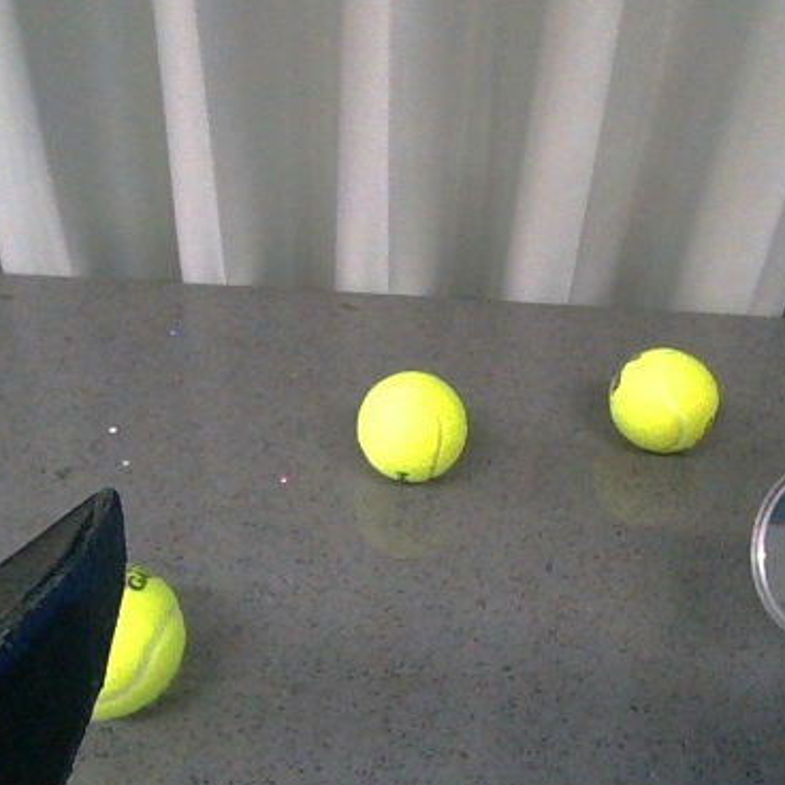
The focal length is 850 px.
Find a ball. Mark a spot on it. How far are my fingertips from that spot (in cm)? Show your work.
Where the fingertips would meet: pixel (461, 529), depth ≈ 10.2 cm
Ball: pixel (137, 641), depth ≈ 36.4 cm
Ahead = object depth - fingertip depth = 36.4 - 10.2 = 26.2 cm
Right of the fingertips ≈ -11.6 cm
Down from the fingertips ≈ 10.4 cm
Distance = sqrt(ahead^2 + right^2 + down^2) = sqrt(26.2^2 + (-11.6)^2 + 10.4^2) = 30.5 cm
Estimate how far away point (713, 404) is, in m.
0.551
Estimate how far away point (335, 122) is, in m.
0.670
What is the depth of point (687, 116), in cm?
67.0
